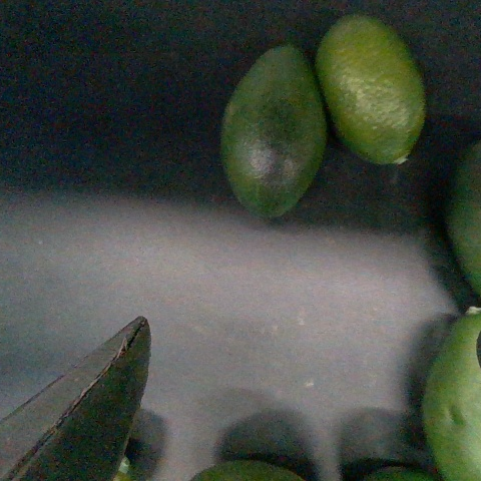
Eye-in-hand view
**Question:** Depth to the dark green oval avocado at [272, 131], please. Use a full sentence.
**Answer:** Relative to the camera, the dark green oval avocado at [272, 131] sits at a depth of 8.0 inches.

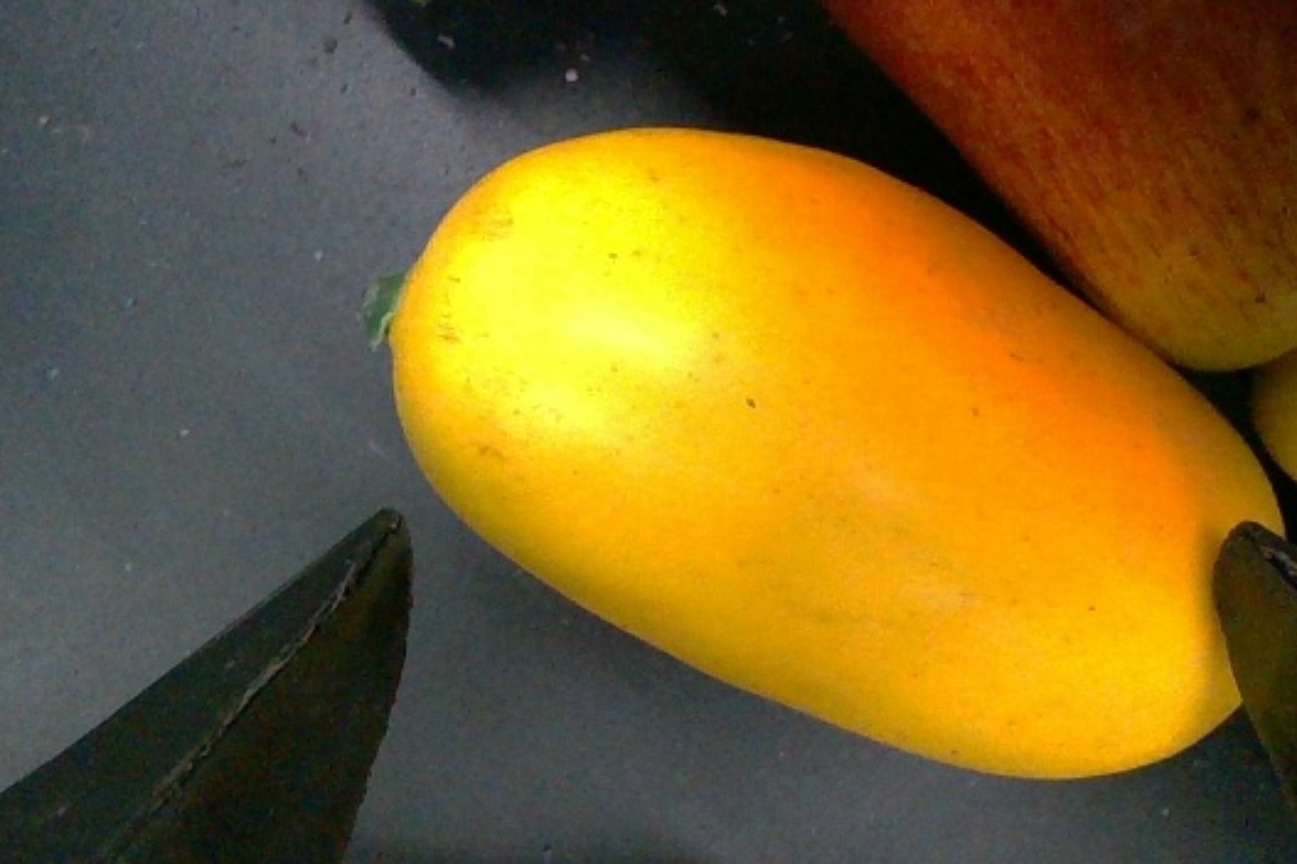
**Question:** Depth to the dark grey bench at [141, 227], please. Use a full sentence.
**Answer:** Relative to the camera, the dark grey bench at [141, 227] sits at a depth of 5.3 inches.

